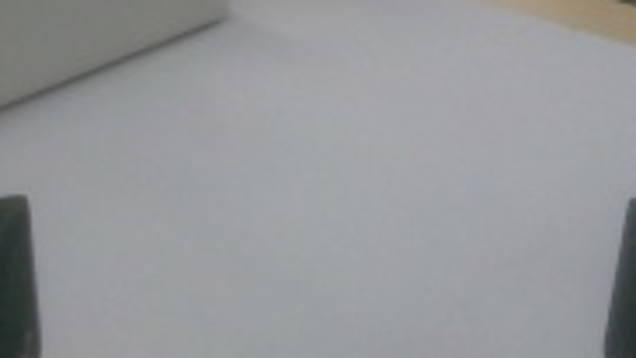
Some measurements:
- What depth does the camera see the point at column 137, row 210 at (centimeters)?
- The point at column 137, row 210 appears at a camera distance of 31.5 cm.
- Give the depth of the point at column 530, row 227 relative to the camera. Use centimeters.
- The point at column 530, row 227 is at a depth of 29.9 cm.
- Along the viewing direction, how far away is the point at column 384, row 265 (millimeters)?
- Looking through the camera, the point at column 384, row 265 is about 284 mm away.
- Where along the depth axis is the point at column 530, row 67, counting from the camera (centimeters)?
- In this image, the depth of the point at column 530, row 67 is roughly 40.5 cm.
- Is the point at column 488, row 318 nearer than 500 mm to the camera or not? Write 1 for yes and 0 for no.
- 1
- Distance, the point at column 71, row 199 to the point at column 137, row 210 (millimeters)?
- The Euclidean distance from the point at column 71, row 199 to the point at column 137, row 210 measures 32 mm.
